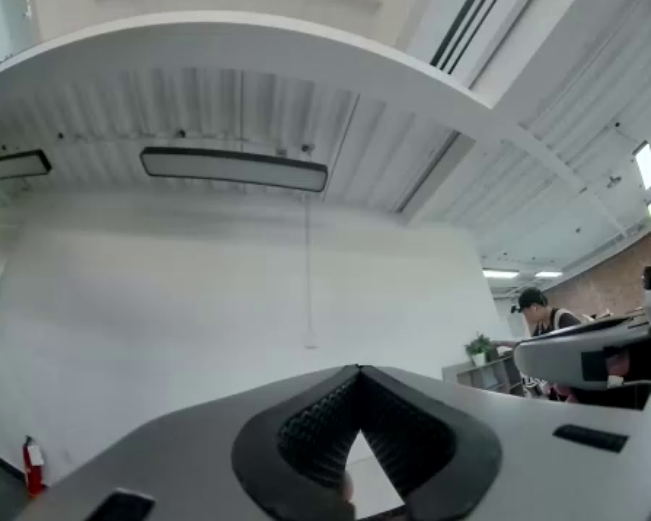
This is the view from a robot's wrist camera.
Prompt: Distance of the surface at x=511, y=92 from the lens? Roughly is fine.
Response: 0.8 m

Prompt: how far between the surface at x=255, y=232 and the surface at x=511, y=92
Roughly is fine.
Response: 2.1 m

Prompt: Say how far the surface at x=286, y=274 is from the surface at x=510, y=390. Roughly is fine.
Response: 2.2 m

Prompt: Range to the surface at x=286, y=274? Roughly is fine.
Response: 1.7 m

Prompt: what depth is the surface at x=369, y=54 at
Roughly is fine.
Response: 0.8 m

Prompt: What's the depth of the surface at x=264, y=288 in this frame? Roughly is fine.
Response: 1.6 m

Prompt: Give me the range from the camera to the surface at x=255, y=232. Roughly is fine.
Response: 1.8 m

